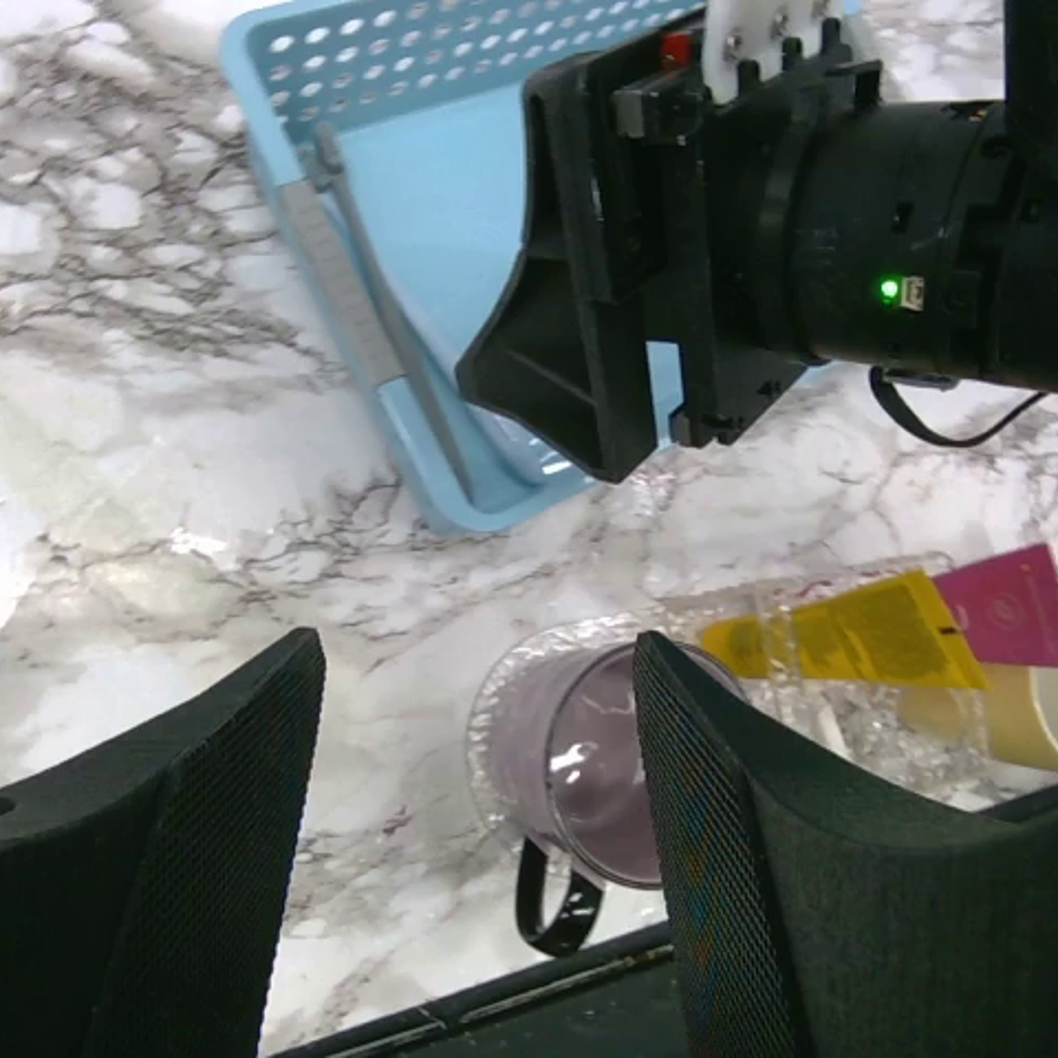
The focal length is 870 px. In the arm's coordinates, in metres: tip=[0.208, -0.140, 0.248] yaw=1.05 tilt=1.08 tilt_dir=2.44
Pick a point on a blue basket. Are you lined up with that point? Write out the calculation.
Blue basket: at (413, 78)
Going straight down, the gripper lands at: (326, 679)
Gap right in the image ≈ 0.024 m
Gap up in the image ≈ 0.271 m
Image right, in the arm's axes = (cos(yaw), sin(yaw)) = (cos(1.05), sin(1.05)) = (0.498, 0.867)
Image up, in the arm's axes = (-sin(yaw), cos(yaw)) = (-0.867, 0.498)
Move = gap right × image right + gap up × image up = 0.024 × (0.498, 0.867) + 0.271 × (-0.867, 0.498) = (-0.223, 0.156) m
Target = tip + move = (0.208, -0.140) + (-0.223, 0.156) = (-0.015, 0.016) m
Distance to move = √((-0.223)² + 0.156²) = 0.272 m
Lined up (within 0.02 m)? 0.272 ≥ 0.02, so no
